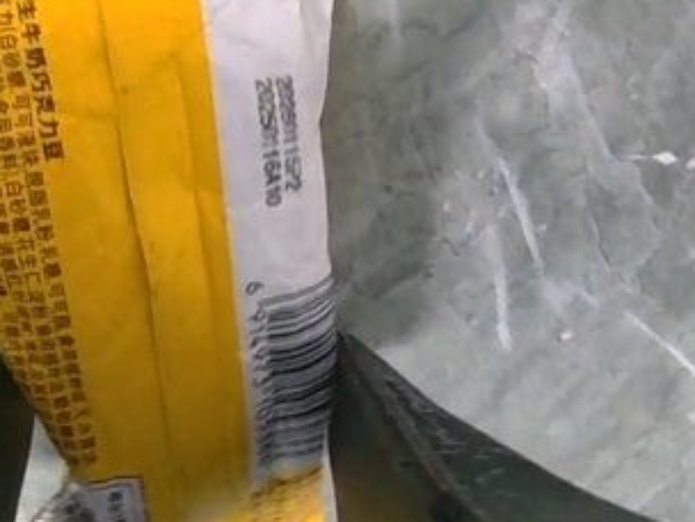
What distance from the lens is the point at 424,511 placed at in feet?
0.267

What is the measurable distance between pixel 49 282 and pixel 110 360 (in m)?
0.014

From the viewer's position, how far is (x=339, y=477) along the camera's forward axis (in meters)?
0.137

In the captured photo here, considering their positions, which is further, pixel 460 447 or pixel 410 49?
pixel 410 49

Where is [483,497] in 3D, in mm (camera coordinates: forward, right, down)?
(82, 12, 21)

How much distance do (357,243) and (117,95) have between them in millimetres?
52

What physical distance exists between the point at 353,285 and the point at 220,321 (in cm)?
3.4

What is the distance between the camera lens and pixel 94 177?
0.104 metres

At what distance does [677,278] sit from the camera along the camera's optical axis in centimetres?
15.1

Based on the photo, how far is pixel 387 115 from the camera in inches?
5.18

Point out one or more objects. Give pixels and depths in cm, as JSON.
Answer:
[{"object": "yellow packet", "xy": [149, 149], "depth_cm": 10.5}]

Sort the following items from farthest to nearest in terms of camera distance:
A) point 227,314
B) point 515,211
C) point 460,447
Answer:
point 515,211
point 227,314
point 460,447

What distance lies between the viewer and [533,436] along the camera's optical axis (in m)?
0.166

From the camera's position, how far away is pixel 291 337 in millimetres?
124

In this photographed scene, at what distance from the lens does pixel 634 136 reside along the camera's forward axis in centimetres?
13.7

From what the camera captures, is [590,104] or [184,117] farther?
[590,104]

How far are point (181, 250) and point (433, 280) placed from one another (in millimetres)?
50

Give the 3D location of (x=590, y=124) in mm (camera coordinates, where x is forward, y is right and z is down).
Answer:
(136, 35, -20)
